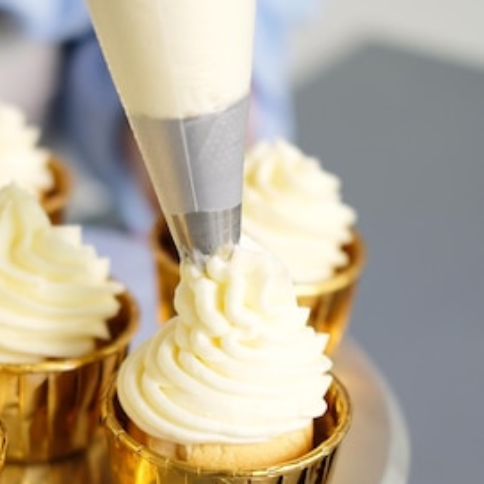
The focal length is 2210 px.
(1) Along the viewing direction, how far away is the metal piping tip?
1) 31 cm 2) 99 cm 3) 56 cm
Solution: 3)
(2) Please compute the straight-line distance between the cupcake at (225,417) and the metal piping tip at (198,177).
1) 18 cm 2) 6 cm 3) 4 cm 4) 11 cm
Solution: 2)
